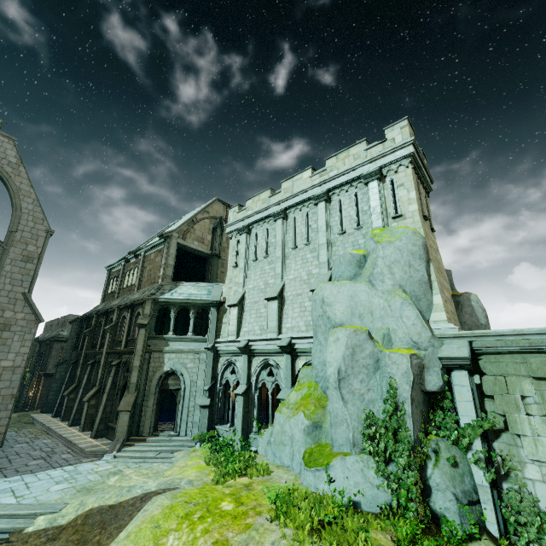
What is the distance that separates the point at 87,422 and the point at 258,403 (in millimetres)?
13323

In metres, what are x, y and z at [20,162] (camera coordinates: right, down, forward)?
(-18.21, -7.95, 19.66)

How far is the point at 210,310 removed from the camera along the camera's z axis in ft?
62.6

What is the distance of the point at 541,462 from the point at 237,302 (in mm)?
14575

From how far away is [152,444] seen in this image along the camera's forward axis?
15859mm

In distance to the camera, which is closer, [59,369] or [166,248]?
[166,248]

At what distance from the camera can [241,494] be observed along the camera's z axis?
8.74m

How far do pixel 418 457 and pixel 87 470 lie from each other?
14819mm

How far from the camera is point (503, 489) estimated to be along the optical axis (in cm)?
815

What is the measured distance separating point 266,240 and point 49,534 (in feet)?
52.7

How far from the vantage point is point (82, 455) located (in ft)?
49.4

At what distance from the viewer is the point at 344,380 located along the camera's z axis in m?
9.41

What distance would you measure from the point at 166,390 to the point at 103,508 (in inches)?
350

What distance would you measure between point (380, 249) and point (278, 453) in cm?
975

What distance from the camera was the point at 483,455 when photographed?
8336 millimetres

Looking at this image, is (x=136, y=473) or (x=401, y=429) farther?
(x=136, y=473)

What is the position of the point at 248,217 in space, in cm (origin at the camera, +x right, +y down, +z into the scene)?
(-181, -415, 2030)

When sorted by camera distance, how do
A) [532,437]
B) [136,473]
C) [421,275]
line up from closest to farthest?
1. [532,437]
2. [421,275]
3. [136,473]

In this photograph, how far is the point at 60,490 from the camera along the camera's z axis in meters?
11.1

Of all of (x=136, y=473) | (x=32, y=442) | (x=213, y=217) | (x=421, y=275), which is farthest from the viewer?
(x=213, y=217)

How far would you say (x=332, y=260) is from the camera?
14.8 meters

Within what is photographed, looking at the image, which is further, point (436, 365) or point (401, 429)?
point (436, 365)

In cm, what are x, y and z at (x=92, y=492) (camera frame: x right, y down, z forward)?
(-726, 884, 1098)
